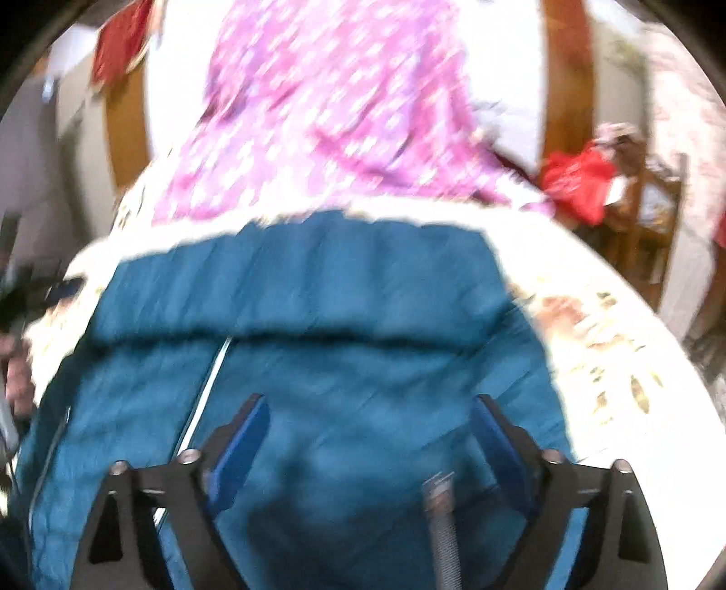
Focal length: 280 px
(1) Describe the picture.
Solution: A robot gripper's view shows a dark teal garment or cloth spread on a bed with a light floral sheet, with pink patterned fabric behind it and a wooden chair and a red bag to the right.
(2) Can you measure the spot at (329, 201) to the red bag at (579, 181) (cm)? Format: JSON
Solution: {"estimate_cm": 91.2}
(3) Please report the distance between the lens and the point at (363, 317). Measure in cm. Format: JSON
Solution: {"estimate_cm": 22.1}
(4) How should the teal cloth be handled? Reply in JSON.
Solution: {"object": "teal cloth", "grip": "pinch an edge gently between both fingers", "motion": "lift slowly and keep the fabric from bunching", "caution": "avoid catching the sheet underneath"}
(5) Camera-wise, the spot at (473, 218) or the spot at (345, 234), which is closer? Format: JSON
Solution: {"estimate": "spot at (345, 234)"}
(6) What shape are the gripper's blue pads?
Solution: They are flat, elongated strips, roughly rectangular.
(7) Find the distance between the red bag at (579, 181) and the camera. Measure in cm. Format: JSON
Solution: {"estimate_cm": 71.2}
